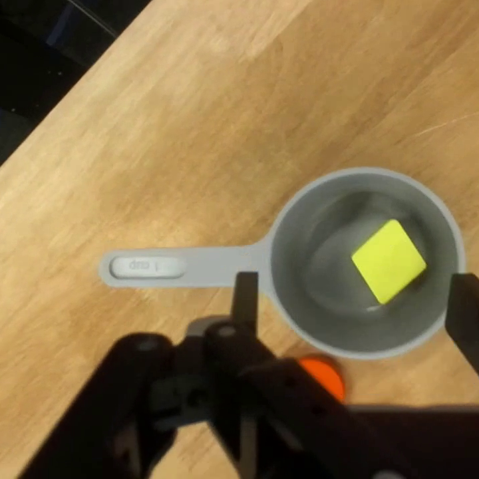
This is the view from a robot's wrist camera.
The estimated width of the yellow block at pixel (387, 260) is 29 millimeters.
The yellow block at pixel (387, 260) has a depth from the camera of 234 millimeters.
